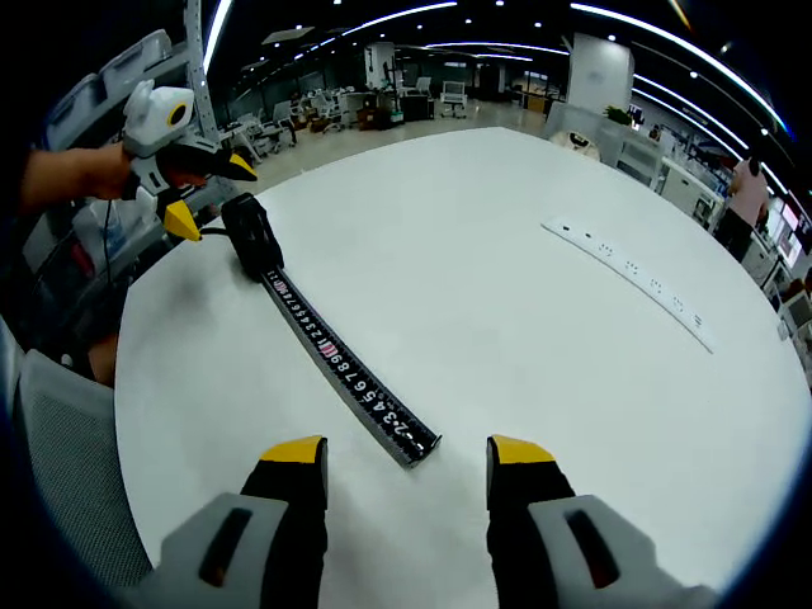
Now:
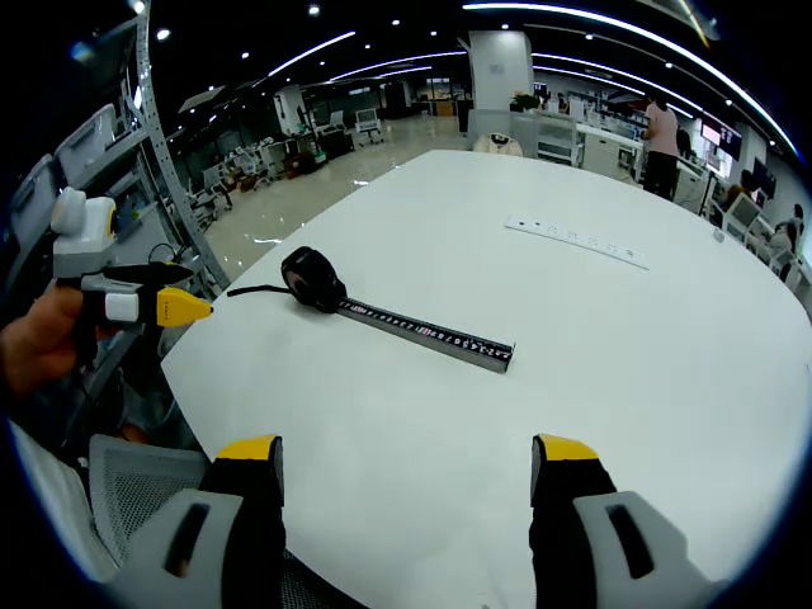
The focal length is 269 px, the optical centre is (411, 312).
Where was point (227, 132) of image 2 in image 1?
[313, 73]
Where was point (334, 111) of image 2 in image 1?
[423, 76]
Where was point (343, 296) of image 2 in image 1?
[277, 263]
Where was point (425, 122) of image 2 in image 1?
[514, 112]
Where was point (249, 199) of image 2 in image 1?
[316, 141]
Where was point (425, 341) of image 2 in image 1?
[322, 365]
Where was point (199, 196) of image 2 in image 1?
[267, 126]
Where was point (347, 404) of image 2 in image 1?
[210, 404]
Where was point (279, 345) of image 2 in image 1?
[200, 303]
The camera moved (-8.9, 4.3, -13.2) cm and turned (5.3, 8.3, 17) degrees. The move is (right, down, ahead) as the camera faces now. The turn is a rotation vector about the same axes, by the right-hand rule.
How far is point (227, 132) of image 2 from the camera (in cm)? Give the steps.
Match in image 1: (313, 73)
Lens distortion: too large to triangulate
Estimated depth ≈ 389.0 cm
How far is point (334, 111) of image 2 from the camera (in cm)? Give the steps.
Match in image 1: (423, 76)
Lens distortion: too large to triangulate
Estimated depth ≈ 478.2 cm
